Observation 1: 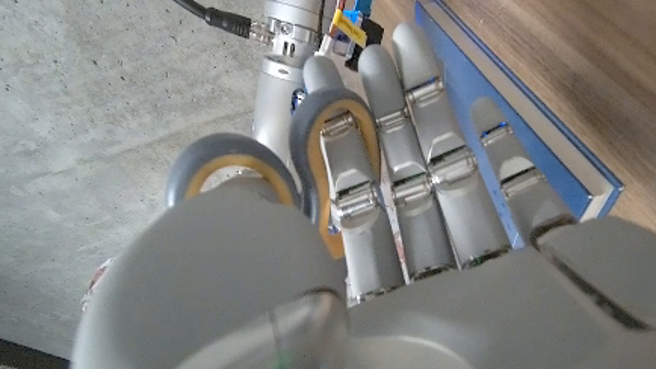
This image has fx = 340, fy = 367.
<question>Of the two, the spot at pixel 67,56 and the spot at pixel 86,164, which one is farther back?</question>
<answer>The spot at pixel 86,164.</answer>
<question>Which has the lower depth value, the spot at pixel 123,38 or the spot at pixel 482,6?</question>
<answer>The spot at pixel 482,6.</answer>
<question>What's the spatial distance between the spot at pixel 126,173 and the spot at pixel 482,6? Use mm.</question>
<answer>1088 mm.</answer>
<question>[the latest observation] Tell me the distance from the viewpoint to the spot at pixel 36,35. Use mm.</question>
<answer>801 mm.</answer>
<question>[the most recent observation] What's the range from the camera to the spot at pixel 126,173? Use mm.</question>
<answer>1082 mm.</answer>
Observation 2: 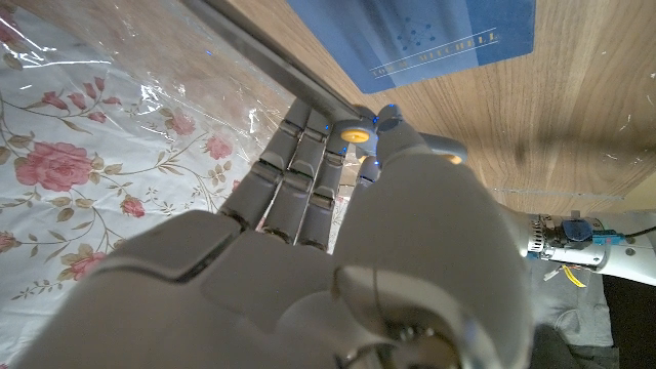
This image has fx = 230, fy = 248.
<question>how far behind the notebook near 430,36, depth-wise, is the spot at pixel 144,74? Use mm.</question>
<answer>227 mm.</answer>
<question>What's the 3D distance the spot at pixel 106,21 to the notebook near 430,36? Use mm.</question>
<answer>420 mm.</answer>
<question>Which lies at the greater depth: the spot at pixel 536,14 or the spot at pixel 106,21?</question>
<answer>The spot at pixel 106,21.</answer>
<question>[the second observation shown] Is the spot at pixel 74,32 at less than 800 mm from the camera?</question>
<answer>Yes.</answer>
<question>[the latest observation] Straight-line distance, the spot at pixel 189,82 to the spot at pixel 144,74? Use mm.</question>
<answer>88 mm.</answer>
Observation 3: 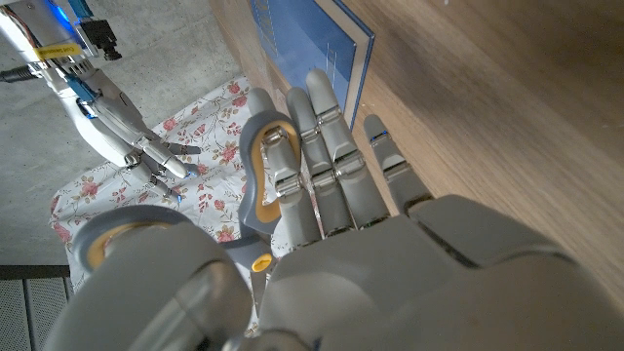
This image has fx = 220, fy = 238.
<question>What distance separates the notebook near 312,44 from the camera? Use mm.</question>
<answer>237 mm.</answer>
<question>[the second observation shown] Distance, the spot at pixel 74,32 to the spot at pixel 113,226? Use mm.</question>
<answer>310 mm.</answer>
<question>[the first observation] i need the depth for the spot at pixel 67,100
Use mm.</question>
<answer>907 mm.</answer>
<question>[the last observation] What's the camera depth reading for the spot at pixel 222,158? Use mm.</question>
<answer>862 mm.</answer>
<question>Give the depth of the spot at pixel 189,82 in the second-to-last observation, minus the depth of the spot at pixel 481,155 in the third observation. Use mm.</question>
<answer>262 mm.</answer>
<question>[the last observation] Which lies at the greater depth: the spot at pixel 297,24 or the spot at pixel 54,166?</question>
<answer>The spot at pixel 54,166.</answer>
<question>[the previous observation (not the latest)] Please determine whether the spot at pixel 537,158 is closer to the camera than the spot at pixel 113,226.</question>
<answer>Yes.</answer>
